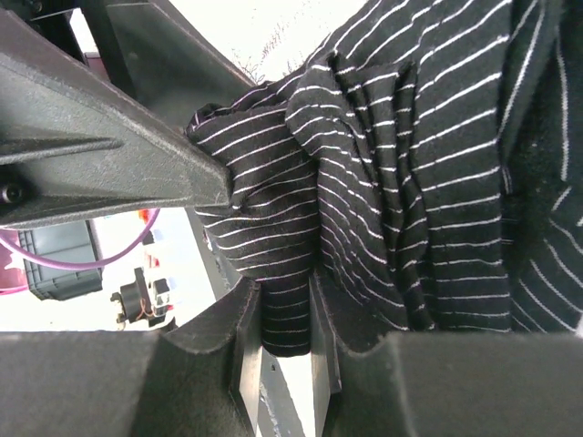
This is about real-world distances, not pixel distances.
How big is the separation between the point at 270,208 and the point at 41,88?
0.236ft

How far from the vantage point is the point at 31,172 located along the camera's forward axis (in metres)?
0.118

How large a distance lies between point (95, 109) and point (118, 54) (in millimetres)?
64

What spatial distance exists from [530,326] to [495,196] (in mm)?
33

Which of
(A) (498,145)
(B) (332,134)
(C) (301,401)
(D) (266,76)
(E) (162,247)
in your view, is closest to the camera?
(A) (498,145)

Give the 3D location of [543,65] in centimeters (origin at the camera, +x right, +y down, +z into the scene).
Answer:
(4.7, -2.9, 6.6)

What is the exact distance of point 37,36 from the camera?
0.095 meters

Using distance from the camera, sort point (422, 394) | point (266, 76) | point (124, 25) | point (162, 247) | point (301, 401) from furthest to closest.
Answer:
1. point (162, 247)
2. point (301, 401)
3. point (266, 76)
4. point (124, 25)
5. point (422, 394)

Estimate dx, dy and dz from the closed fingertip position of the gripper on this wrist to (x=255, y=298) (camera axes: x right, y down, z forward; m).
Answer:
(-0.009, 0.002, -0.047)

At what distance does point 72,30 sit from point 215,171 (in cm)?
10.7

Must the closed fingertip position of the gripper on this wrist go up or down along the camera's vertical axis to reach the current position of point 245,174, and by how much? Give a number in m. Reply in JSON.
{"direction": "up", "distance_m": 0.034}

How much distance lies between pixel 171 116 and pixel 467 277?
13.7cm

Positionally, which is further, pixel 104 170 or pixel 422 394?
pixel 104 170

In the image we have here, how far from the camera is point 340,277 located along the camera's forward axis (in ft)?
0.394

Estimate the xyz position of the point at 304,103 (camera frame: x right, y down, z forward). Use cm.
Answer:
(0.4, -3.4, 10.1)

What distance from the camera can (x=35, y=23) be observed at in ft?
0.427

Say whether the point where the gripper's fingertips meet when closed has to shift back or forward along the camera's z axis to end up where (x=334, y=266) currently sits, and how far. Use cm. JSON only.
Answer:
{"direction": "back", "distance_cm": 2.7}

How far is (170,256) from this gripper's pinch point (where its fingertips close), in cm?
49.0

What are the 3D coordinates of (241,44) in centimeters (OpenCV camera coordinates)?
(-2.5, -9.0, 18.0)

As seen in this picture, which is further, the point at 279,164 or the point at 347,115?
the point at 279,164

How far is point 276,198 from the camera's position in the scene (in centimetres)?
11.6

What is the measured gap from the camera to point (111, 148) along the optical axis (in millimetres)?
107

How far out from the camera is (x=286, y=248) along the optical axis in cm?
12.1

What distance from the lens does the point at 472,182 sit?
76 millimetres

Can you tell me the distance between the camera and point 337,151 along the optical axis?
10.2 centimetres

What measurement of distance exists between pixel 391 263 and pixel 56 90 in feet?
0.333

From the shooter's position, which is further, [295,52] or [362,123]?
[295,52]
